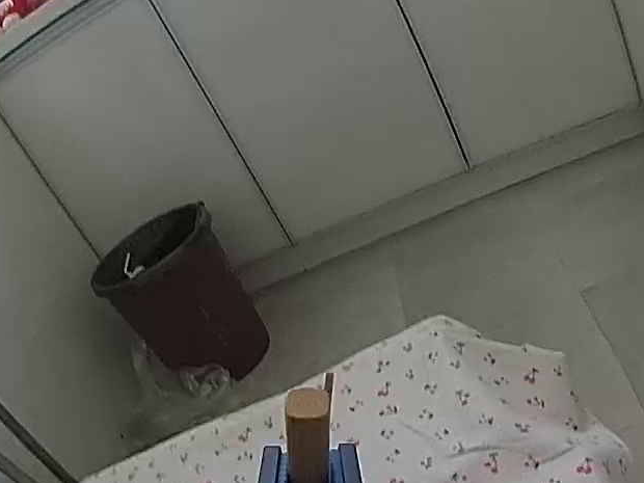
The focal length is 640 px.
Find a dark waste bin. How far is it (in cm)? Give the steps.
Pixel: (167, 278)
Edges: (134, 329), (237, 278)
Span in pixels = sqrt((237 - 134)^2 + (329 - 278)^2) = 115 px
Real span ≈ 21.3 cm
Depth = focal length * real span / span in pixels = 640 * 21.3 / 115 = 118.5 cm
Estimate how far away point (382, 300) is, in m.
1.23
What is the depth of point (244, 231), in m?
1.36
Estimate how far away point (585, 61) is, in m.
1.13
